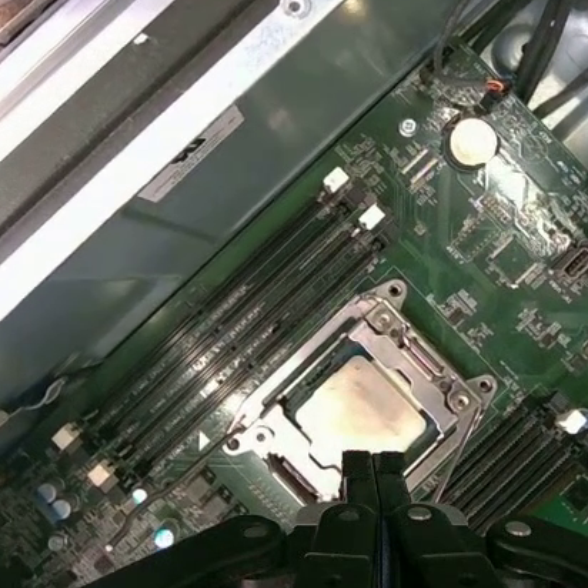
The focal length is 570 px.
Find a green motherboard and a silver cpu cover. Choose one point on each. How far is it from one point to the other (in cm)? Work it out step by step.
Green motherboard: at (531, 291), depth ≈ 24.1 cm
Silver cpu cover: at (366, 384), depth ≈ 23.1 cm
Gap in the image plane ≈ 8.0 cm
Depth gap = 24.1 - 23.1 = 1.0 cm
Distance = √(gap in the image plane² + depth gap²) = √(8.0² + 1.0²) = 8.1 cm
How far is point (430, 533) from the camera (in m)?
0.102
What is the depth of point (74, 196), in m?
0.091
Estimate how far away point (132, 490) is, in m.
0.227
